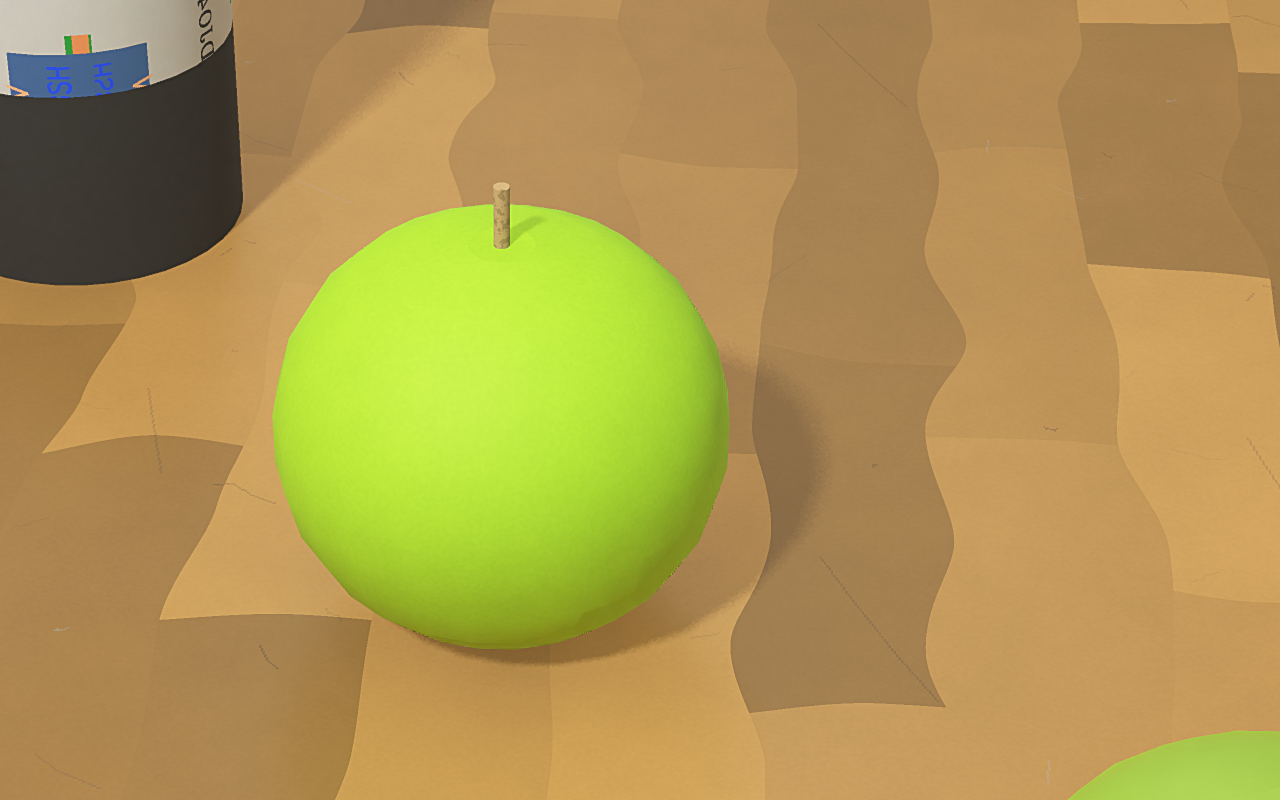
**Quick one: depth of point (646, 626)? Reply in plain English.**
Its depth is about 0.491 m.

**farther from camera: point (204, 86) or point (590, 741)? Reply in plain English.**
Point (204, 86) is further.

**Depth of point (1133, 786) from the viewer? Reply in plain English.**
Around 0.370 m.

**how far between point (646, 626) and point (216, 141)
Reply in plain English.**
Straight line: 0.146 m.

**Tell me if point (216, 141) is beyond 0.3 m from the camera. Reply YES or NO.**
YES

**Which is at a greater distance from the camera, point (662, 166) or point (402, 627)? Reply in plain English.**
Point (662, 166) is more distant.

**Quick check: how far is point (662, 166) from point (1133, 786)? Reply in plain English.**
Straight line: 0.269 m.

